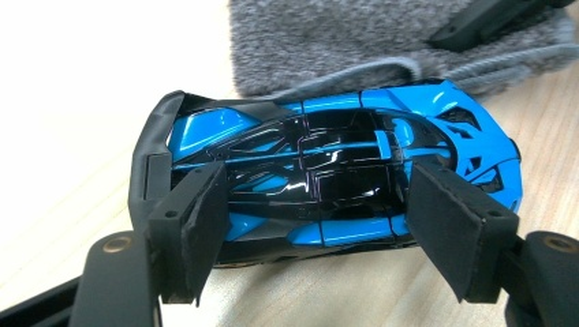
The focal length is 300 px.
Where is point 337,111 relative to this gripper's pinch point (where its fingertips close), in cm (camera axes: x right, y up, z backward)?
(0.9, 2.7, -0.4)

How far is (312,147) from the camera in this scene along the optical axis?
0.345 feet

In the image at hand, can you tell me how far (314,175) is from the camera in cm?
10.2

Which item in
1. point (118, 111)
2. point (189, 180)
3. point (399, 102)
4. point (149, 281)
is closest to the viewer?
point (149, 281)

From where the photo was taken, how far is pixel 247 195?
0.104m

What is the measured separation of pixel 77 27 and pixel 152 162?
138mm

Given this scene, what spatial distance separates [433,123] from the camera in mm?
119

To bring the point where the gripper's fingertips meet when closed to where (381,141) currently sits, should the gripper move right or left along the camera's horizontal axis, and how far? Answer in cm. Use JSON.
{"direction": "right", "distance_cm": 2.2}

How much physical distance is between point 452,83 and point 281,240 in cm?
9.9

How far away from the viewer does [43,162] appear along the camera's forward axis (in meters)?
0.143

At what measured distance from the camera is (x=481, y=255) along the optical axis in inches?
2.54

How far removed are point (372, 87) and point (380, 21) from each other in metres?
0.034

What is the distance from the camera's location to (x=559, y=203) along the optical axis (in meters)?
0.128

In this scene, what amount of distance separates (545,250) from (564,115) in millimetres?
127

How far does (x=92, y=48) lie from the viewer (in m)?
0.173

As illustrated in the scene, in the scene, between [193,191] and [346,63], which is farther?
[346,63]

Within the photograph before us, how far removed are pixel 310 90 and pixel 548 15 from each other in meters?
0.111

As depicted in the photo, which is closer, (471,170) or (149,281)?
(149,281)

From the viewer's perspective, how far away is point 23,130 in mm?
151

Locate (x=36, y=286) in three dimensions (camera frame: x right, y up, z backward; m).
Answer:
(-0.103, -0.051, -0.120)

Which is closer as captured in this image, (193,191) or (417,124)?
(193,191)

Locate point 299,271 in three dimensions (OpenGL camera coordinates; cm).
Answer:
(0.5, -4.4, -12.0)

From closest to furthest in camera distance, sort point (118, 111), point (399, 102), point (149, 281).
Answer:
point (149, 281) → point (399, 102) → point (118, 111)

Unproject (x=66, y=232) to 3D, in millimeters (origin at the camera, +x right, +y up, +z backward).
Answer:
(-98, -31, -129)

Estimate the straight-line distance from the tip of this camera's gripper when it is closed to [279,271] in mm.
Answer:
41

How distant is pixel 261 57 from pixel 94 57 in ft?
0.340

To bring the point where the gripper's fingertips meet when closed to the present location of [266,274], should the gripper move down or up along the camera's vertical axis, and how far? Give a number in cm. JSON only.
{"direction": "down", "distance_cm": 3.9}
